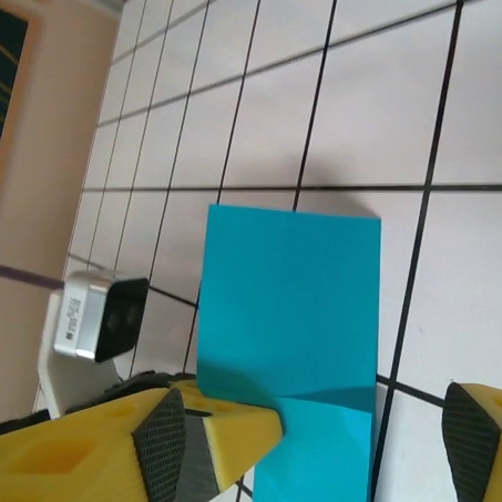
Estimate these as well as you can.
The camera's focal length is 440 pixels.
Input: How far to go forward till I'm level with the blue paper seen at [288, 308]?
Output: 0.12m.
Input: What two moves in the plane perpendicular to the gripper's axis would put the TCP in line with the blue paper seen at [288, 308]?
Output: 0.01m left, then 0.06m down.
